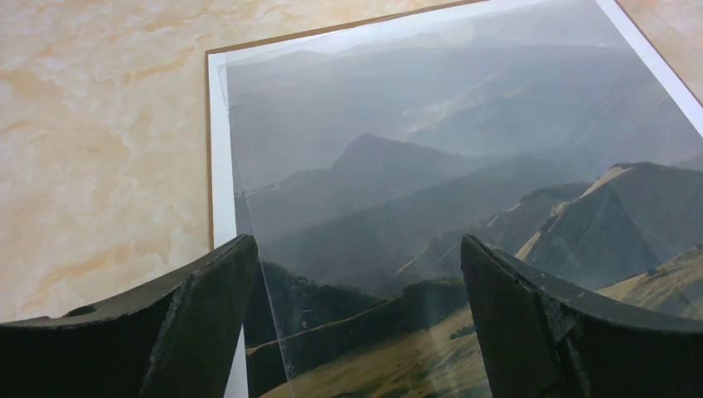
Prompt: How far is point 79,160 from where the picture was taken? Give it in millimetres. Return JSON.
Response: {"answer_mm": 232}

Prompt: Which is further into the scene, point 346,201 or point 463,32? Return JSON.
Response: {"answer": "point 463,32"}

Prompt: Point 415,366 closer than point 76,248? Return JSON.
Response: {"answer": true}

